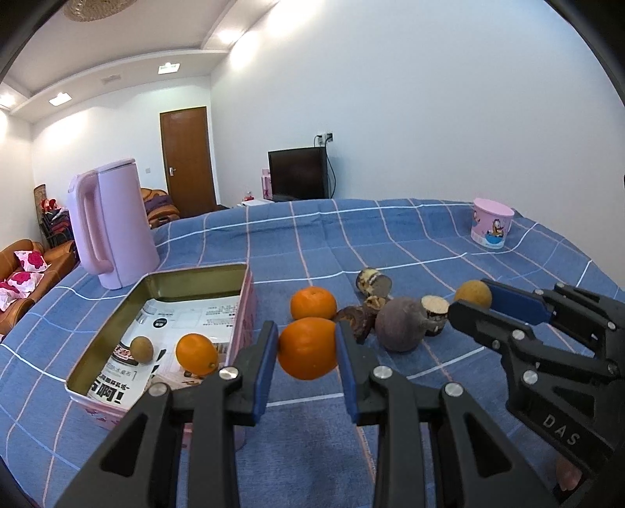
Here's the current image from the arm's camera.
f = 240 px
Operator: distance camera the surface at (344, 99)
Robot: That's 134.0 centimeters.
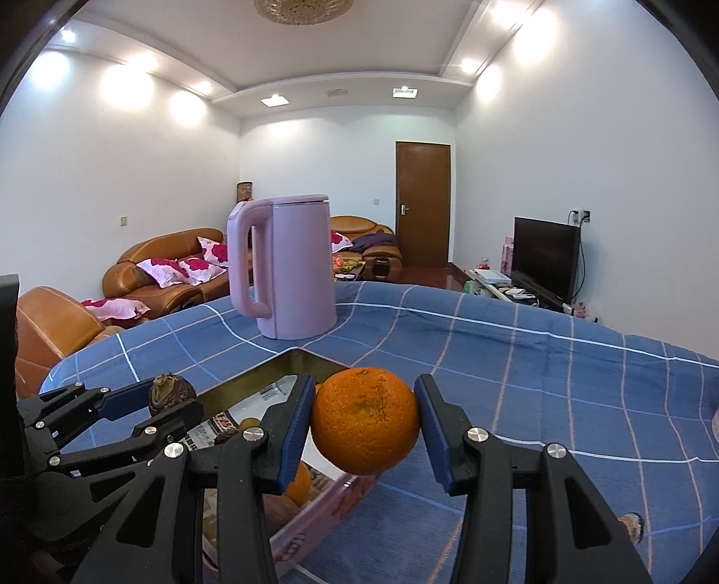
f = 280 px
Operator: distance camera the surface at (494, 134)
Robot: That's 223.3 centimeters.
